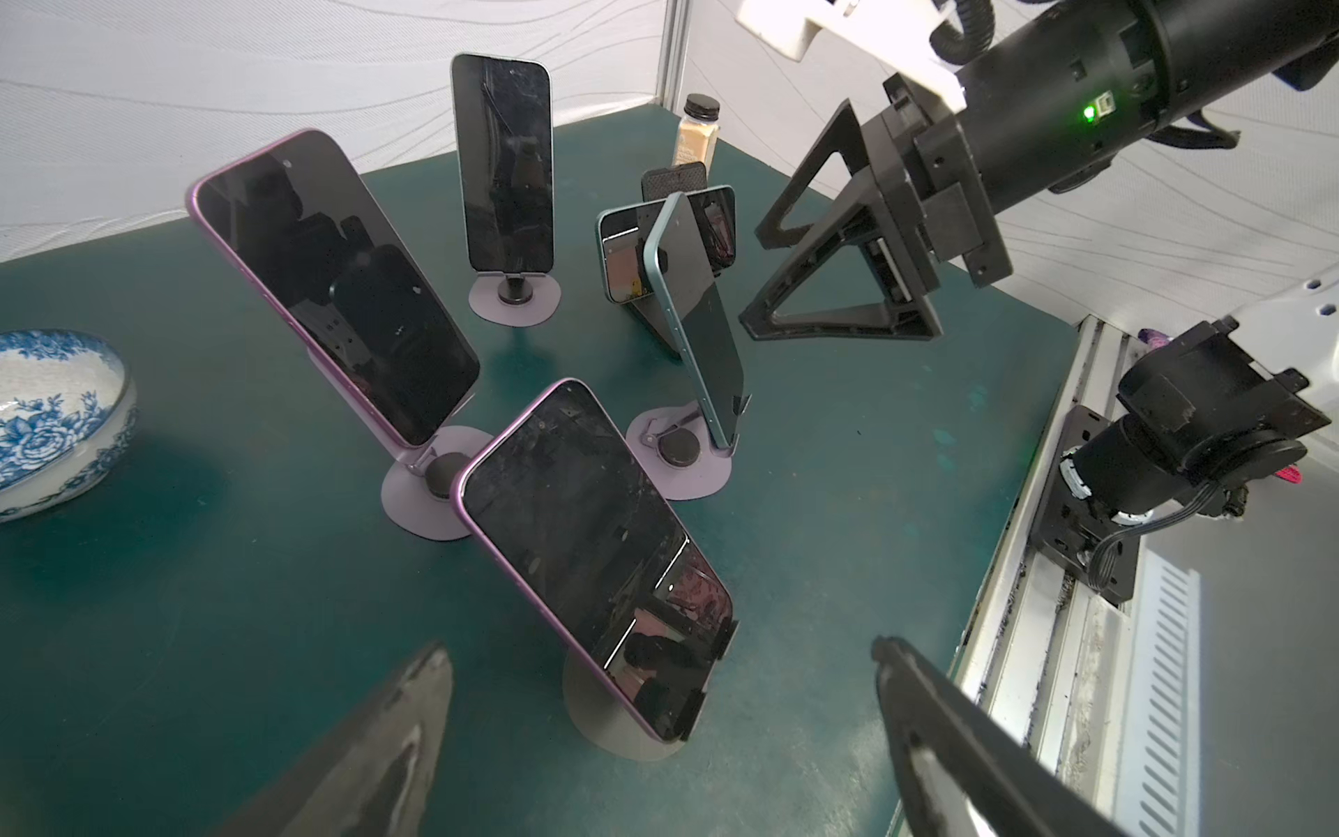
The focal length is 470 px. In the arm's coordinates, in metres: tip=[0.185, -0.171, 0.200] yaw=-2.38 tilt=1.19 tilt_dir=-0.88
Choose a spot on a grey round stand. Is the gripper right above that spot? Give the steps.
Grey round stand: pixel (602, 719)
Going straight down, the gripper lands at: (597, 775)
Gap right in the picture ≈ 0.001 m
Gap up in the picture ≈ 0.023 m
Picture right, in the arm's axes = (cos(yaw), sin(yaw)) = (cos(-2.38), sin(-2.38)) = (-0.724, -0.690)
Picture up, in the arm's axes = (-sin(yaw), cos(yaw)) = (0.690, -0.724)
Move = gap right × picture right + gap up × picture up = 0.001 × (-0.724, -0.690) + 0.023 × (0.690, -0.724) = (0.015, -0.017) m
Target = tip + move = (0.185, -0.171) + (0.015, -0.017) = (0.200, -0.188) m
Length of the move = √(0.015² + (-0.017)²) = 0.023 m
Lined up (within 0.02 m)? 0.023 ≥ 0.02, so no
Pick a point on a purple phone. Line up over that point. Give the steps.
Purple phone: pixel (560, 501)
Going straight down, the gripper lands at: (597, 775)
Gap right in the picture ≈ -0.028 m
Gap up in the picture ≈ 0.071 m
Picture right, in the arm's axes = (cos(yaw), sin(yaw)) = (cos(-2.38), sin(-2.38)) = (-0.724, -0.690)
Picture up, in the arm's axes = (-sin(yaw), cos(yaw)) = (0.690, -0.724)
Move = gap right × picture right + gap up × picture up = -0.028 × (-0.724, -0.690) + 0.071 × (0.690, -0.724) = (0.069, -0.032) m
Target = tip + move = (0.185, -0.171) + (0.069, -0.032) = (0.254, -0.203) m
Length of the move = √(0.069² + (-0.032)²) = 0.076 m
Already lined up (within 0.02 m)? 0.076 ≥ 0.02, so no
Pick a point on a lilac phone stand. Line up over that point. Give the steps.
Lilac phone stand: pixel (513, 300)
Going straight down, the gripper lands at: (597, 775)
Gap right in the picture ≈ -0.104 m
Gap up in the picture ≈ 0.338 m
Picture right, in the arm's axes = (cos(yaw), sin(yaw)) = (cos(-2.38), sin(-2.38)) = (-0.724, -0.690)
Picture up, in the arm's axes = (-sin(yaw), cos(yaw)) = (0.690, -0.724)
Move = gap right × picture right + gap up × picture up = -0.104 × (-0.724, -0.690) + 0.338 × (0.690, -0.724) = (0.309, -0.173) m
Target = tip + move = (0.185, -0.171) + (0.309, -0.173) = (0.494, -0.344) m
Length of the move = √(0.309² + (-0.173)²) = 0.354 m
Already lined up (within 0.02 m)? 0.354 ≥ 0.02, so no
